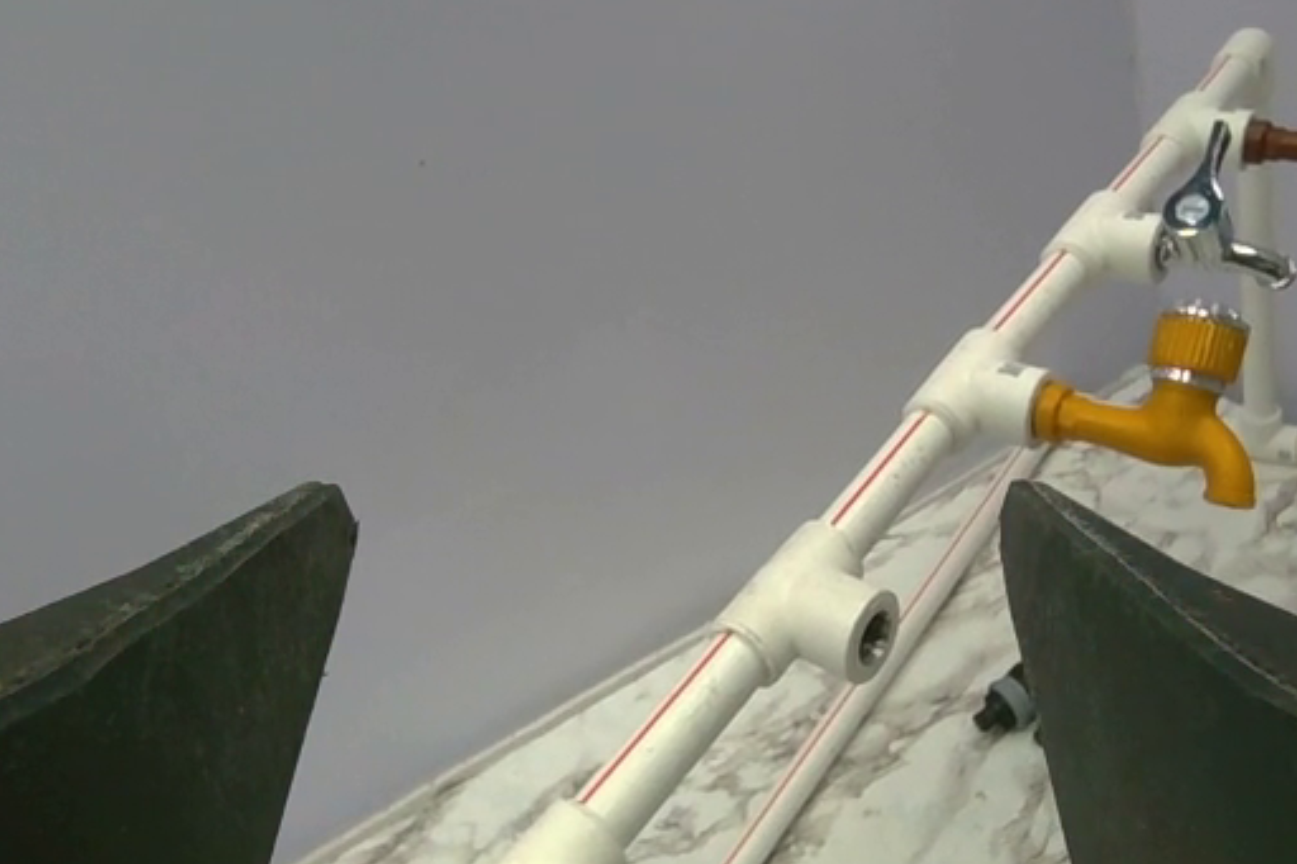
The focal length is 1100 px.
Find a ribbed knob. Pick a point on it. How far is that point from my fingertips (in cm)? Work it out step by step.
Where the fingertips would meet: at (672, 502), depth ≈ 14.9 cm
Ribbed knob: at (1196, 343), depth ≈ 46.3 cm
Ahead = object depth - fingertip depth = 46.3 - 14.9 = 31.4 cm
Right of the fingertips ≈ 20.6 cm
Down from the fingertips ≈ -2.7 cm
Straight-line distance = sqrt(ahead^2 + right^2 + down^2) = sqrt(31.4^2 + 20.6^2 + (-2.7)^2) = 37.7 cm
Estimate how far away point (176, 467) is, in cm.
73.3
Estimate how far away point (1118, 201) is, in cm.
61.6
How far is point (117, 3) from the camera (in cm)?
62.0
